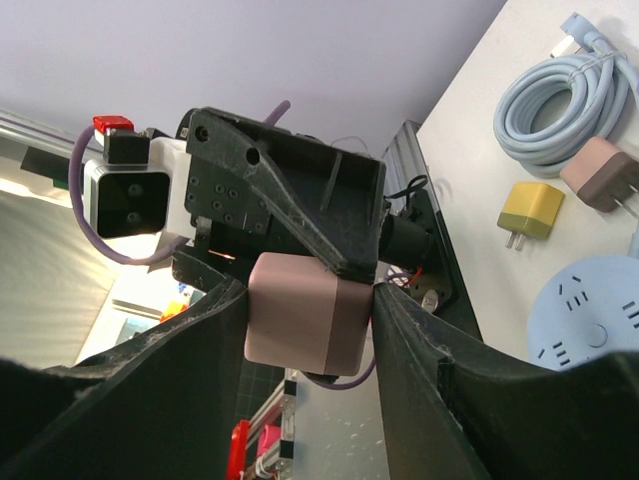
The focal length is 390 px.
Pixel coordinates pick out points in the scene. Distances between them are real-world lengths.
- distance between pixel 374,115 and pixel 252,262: 54.4 cm.
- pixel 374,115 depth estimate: 69.0 cm.
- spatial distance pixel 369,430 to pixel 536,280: 29.9 cm.
